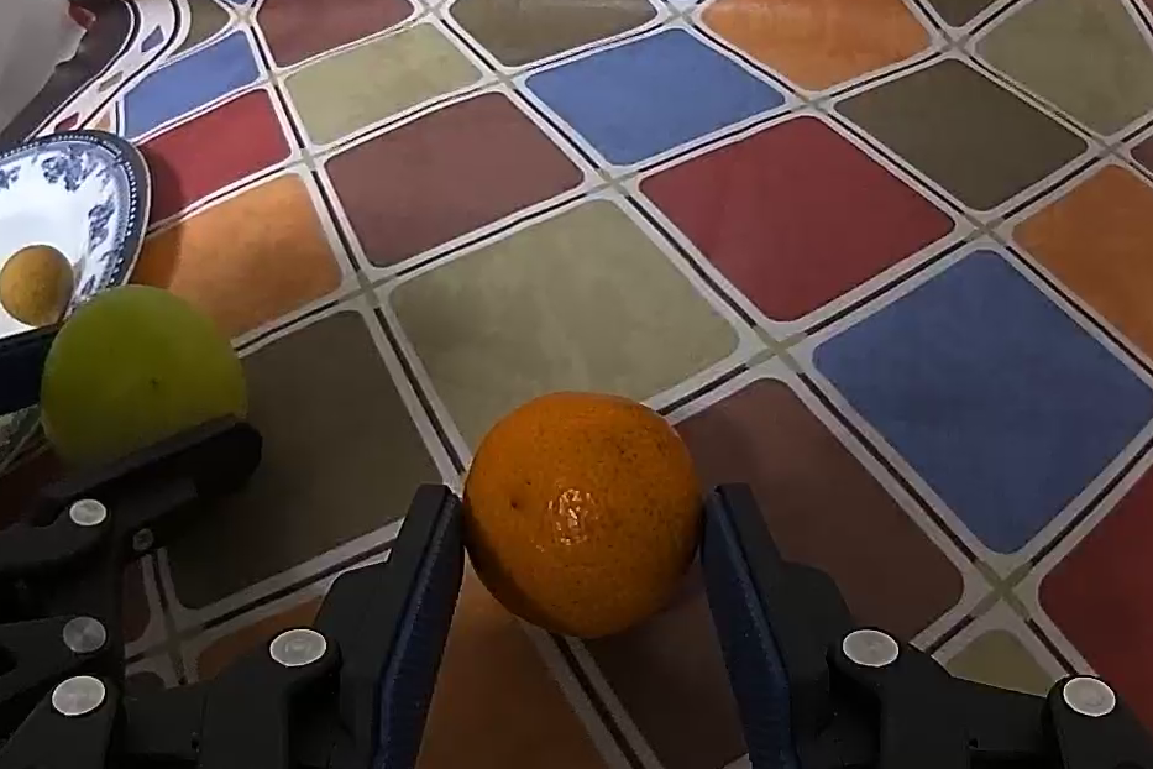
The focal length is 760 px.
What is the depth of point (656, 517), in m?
0.11
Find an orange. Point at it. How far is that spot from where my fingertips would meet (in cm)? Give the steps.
Where the fingertips would meet: at (587, 509), depth ≈ 12.9 cm
Orange: at (581, 498), depth ≈ 10.9 cm
Ahead = object depth - fingertip depth = 10.9 - 12.9 = -2.0 cm
Right of the fingertips ≈ -0.1 cm
Down from the fingertips ≈ -0.7 cm
Total distance = sqrt(ahead^2 + right^2 + down^2) = sqrt((-2.0)^2 + (-0.1)^2 + (-0.7)^2) = 2.1 cm
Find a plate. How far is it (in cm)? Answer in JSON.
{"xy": [73, 192], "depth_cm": 25.0}
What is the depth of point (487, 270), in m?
0.20
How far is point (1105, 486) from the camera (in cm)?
13.7
